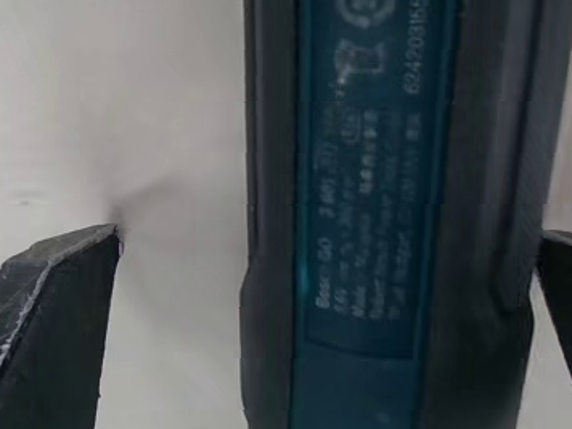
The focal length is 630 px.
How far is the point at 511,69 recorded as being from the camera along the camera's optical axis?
62mm

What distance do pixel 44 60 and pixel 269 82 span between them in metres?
0.041

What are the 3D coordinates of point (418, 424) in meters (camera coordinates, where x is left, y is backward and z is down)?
(-0.016, -0.077, 0.025)

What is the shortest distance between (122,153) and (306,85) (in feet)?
0.137

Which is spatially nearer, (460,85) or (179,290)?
(460,85)

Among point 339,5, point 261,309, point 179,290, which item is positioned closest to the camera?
point 339,5

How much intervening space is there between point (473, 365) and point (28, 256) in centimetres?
5.6

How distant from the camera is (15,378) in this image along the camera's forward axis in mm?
64

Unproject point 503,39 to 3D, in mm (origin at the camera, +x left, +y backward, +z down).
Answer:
(-21, -60, -17)

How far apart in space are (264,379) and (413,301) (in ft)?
0.082

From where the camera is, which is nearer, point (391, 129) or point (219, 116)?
point (391, 129)

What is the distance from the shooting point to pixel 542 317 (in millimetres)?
104

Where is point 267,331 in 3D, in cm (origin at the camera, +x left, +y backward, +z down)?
(0.2, -8.0, 1.5)

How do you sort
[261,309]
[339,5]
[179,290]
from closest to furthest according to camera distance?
[339,5]
[261,309]
[179,290]

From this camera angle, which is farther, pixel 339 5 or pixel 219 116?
pixel 219 116

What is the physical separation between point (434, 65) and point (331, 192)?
0.66 inches

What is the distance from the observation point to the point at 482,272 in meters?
0.070

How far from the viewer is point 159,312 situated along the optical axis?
108mm

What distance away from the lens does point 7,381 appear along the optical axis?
63 mm

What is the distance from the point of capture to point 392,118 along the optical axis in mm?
62

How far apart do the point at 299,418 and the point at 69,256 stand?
0.118 feet

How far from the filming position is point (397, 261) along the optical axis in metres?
0.068

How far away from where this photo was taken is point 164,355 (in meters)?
0.112
